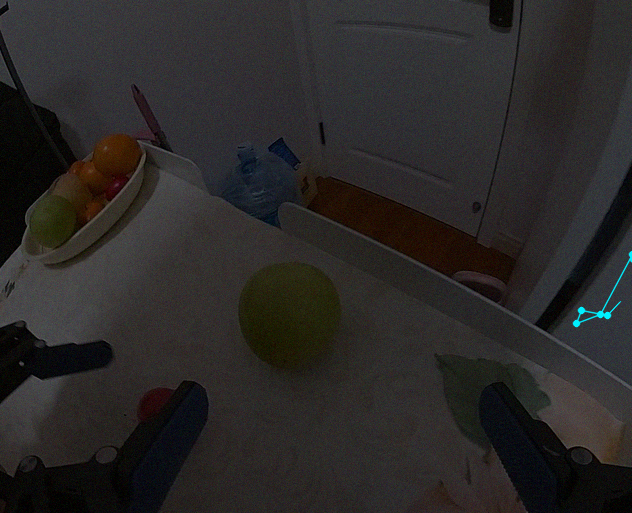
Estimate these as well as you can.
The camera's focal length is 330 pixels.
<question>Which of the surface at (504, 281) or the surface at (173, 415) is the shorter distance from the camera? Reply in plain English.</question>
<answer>Looks like the surface at (173, 415).</answer>
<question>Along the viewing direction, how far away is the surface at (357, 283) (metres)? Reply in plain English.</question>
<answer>Around 0.197 m.</answer>
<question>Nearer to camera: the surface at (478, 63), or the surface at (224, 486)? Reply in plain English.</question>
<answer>It's the surface at (224, 486).</answer>
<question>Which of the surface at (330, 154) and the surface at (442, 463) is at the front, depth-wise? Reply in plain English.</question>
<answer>The surface at (442, 463) is closer.</answer>
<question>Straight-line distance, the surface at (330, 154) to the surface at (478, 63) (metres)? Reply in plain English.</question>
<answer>About 0.817 m apart.</answer>
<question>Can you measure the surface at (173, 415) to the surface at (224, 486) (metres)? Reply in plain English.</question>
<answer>~0.085 m</answer>
